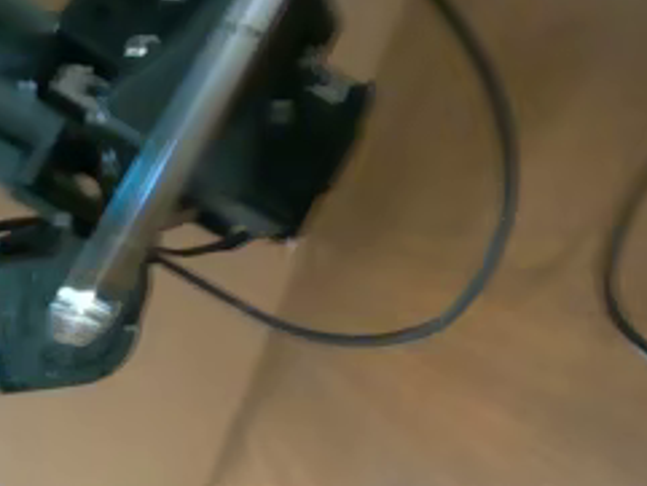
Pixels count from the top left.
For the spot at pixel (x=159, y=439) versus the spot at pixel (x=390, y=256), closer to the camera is the spot at pixel (x=390, y=256).
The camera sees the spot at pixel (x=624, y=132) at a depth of 0.417 meters.
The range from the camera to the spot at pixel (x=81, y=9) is 0.275 meters.
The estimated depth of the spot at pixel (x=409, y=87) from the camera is 0.847 meters.
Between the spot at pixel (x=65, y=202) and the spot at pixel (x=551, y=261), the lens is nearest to the spot at pixel (x=65, y=202).
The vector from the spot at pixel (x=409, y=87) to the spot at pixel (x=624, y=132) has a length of 0.445 meters.
